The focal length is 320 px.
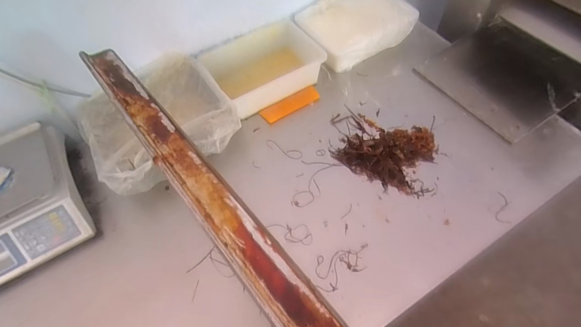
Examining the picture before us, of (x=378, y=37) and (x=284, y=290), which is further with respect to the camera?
(x=378, y=37)

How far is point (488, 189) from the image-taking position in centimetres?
76.0

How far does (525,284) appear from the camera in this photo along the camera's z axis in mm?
1389

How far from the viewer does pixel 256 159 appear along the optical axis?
2.776 ft

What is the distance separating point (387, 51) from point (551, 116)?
0.48 m

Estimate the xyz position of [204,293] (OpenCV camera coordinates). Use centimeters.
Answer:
(-18.1, 27.3, 68.1)

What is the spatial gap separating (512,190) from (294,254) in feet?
1.73

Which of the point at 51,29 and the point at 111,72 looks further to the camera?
the point at 51,29

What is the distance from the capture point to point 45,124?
2.785ft

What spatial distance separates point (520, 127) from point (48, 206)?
1.16 m

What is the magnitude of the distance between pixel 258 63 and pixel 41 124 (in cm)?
60.6

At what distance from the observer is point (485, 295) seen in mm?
1375

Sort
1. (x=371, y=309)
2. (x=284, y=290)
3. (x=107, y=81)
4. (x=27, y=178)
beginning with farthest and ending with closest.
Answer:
(x=27, y=178) → (x=371, y=309) → (x=107, y=81) → (x=284, y=290)

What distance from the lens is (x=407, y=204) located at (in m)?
0.75

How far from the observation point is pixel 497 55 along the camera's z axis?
39.41 inches

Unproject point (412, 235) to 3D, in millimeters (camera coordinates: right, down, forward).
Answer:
(269, 158, 713)

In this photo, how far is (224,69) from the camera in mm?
988

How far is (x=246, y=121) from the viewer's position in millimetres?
918

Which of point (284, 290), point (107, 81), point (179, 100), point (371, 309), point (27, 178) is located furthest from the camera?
point (179, 100)

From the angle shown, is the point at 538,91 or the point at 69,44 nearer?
the point at 69,44

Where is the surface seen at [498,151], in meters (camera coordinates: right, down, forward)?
(0.520, -0.029, 0.808)

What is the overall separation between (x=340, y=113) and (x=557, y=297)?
4.168ft

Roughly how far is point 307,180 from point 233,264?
1.711 feet
